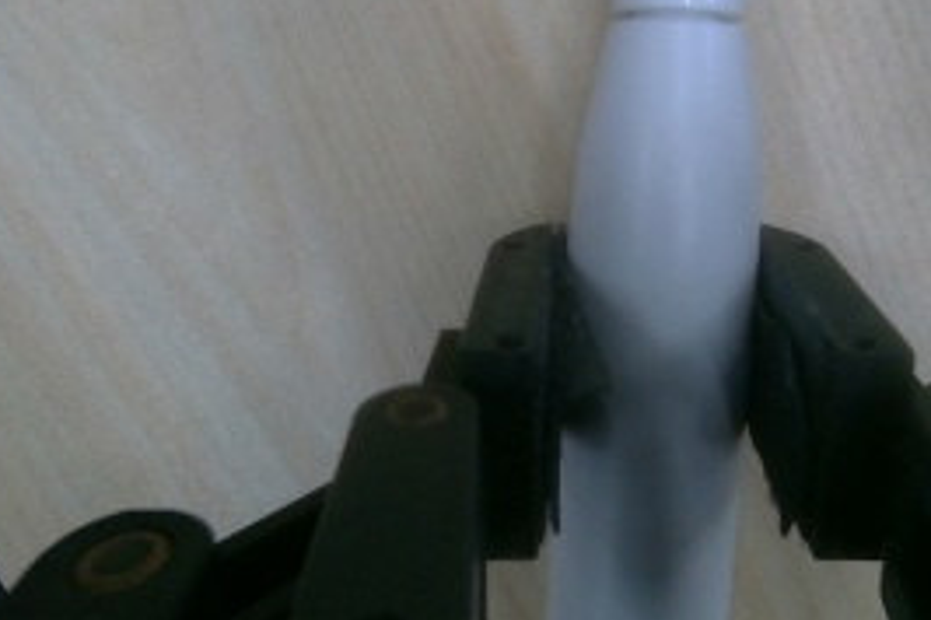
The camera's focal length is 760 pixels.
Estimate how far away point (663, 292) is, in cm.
8.3
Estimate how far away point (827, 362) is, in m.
0.072
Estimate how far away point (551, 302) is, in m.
0.081
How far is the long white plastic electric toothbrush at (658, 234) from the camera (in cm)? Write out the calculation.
Real span ~ 2.1 cm
Edges: (572, 230), (757, 240)
Apparent span = sqrt((757 - 572)**2 + (240 - 230)**2) = 185 px
Distance from the camera = focal length * real span / apparent span = 760 * 2.1 / 185 = 8.6 cm
